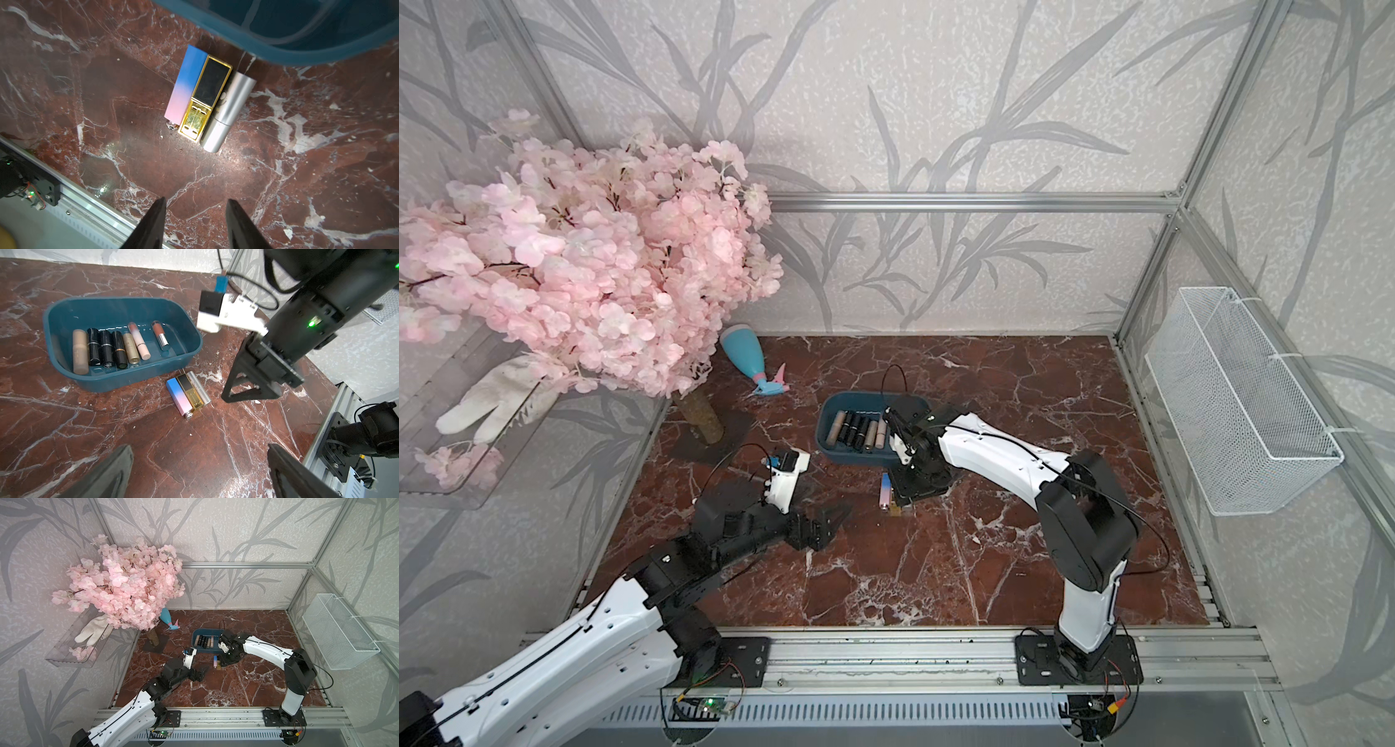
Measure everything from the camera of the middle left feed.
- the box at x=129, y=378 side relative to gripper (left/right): Left
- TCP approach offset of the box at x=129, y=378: 14 centimetres
